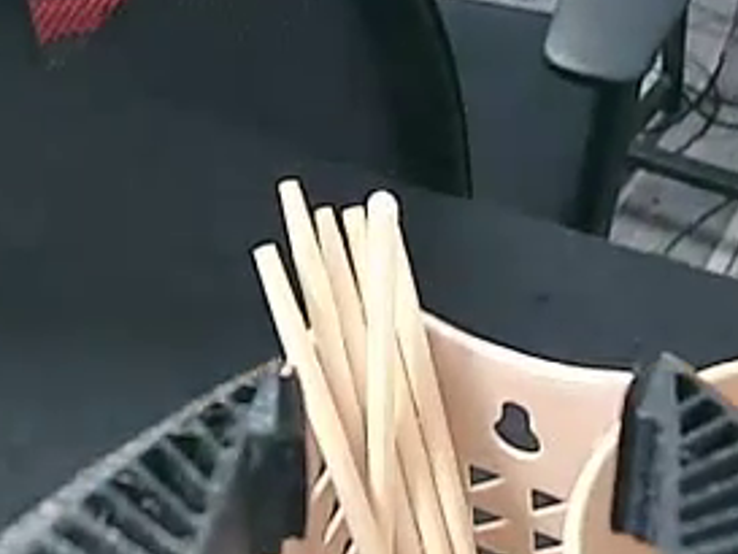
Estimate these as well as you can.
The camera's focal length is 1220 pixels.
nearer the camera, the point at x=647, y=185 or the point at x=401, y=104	The point at x=401, y=104
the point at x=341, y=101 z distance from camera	57.5 centimetres
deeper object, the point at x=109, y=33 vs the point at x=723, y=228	The point at x=723, y=228
